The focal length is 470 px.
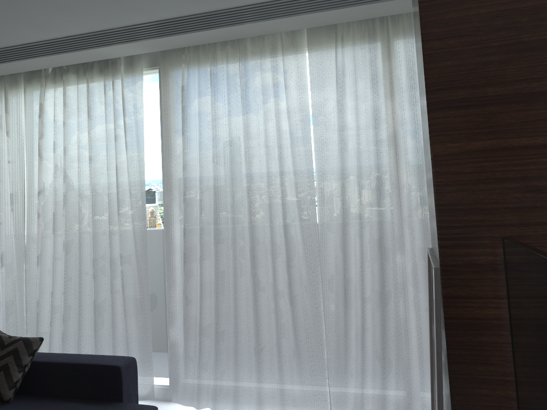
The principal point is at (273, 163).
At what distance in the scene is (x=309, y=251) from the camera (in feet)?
10.2

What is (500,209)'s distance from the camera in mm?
1273

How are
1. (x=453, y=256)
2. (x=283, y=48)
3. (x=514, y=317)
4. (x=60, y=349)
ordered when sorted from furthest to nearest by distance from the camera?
(x=60, y=349)
(x=283, y=48)
(x=453, y=256)
(x=514, y=317)

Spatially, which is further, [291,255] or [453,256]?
[291,255]

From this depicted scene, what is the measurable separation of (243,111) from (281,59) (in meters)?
0.45

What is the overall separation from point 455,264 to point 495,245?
0.12 meters

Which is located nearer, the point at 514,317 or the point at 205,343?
the point at 514,317

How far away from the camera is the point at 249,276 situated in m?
3.24

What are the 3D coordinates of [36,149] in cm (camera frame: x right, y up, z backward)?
(-193, 11, -384)

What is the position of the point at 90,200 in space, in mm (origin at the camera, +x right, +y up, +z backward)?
(-1441, -295, -3707)

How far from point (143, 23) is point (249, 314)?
2.03 m

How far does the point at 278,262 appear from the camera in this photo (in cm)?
316

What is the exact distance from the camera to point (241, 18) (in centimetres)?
292

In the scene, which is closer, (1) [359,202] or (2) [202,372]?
(1) [359,202]

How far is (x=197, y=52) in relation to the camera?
3.43 meters

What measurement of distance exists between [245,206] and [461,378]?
84.7 inches

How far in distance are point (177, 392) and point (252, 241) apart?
1.21 m

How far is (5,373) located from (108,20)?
2.19 meters

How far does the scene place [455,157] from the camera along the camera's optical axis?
51.7 inches

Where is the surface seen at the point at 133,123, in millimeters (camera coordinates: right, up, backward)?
(-1075, 306, -3618)

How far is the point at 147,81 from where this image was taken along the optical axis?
3.71m

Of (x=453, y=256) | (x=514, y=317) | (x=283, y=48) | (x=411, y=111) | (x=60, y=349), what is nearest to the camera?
(x=514, y=317)

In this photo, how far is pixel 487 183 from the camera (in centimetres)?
129
